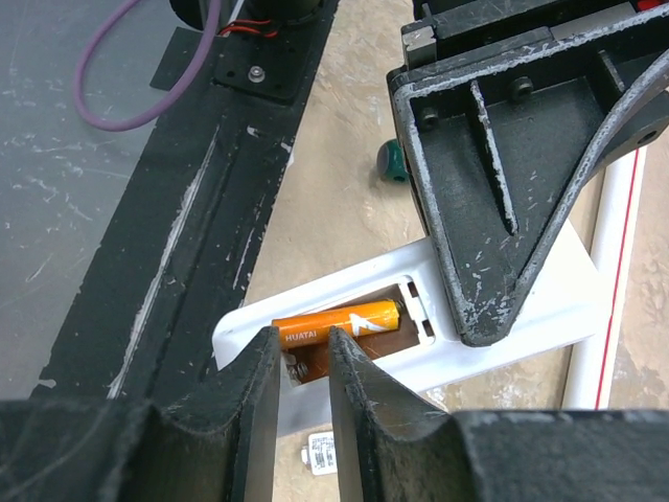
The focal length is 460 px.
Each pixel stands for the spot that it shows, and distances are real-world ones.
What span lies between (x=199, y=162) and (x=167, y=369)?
154 millimetres

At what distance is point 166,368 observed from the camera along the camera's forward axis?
0.289 meters

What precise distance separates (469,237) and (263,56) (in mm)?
302

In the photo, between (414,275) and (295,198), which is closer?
(414,275)

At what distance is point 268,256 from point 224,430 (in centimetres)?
26.5

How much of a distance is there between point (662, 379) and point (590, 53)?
0.933 feet

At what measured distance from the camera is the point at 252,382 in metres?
0.092

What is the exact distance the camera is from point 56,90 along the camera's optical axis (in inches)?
13.74

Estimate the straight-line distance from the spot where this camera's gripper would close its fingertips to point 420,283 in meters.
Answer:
0.042

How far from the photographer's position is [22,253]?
0.989ft

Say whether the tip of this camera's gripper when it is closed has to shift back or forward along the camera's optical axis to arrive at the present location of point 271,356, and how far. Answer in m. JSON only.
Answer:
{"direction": "back", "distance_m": 0.035}

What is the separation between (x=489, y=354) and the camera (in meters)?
0.142

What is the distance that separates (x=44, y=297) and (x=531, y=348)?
297 millimetres

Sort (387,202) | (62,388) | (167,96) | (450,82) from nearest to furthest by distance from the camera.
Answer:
(450,82), (62,388), (167,96), (387,202)

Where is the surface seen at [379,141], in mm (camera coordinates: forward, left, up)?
(368, -36, 87)

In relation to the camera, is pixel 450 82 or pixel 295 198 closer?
pixel 450 82

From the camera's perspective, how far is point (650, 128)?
17.4 centimetres

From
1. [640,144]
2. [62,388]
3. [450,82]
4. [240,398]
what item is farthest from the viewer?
[62,388]

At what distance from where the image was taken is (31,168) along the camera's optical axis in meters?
0.323

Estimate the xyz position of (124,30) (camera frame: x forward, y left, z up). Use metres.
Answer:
(0.376, 0.178, 0.187)

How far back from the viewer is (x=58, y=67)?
0.356 metres

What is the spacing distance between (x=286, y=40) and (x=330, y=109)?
75mm

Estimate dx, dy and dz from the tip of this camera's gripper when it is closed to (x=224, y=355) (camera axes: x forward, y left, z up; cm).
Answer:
(0.9, 2.9, -0.8)

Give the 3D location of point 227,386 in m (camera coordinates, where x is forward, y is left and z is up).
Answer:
(0.089, 0.021, -0.027)

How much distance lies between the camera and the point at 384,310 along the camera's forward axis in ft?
0.486

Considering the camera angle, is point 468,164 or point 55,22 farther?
point 55,22

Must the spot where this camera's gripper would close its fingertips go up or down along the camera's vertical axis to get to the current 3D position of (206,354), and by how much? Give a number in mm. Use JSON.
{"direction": "down", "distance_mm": 40}
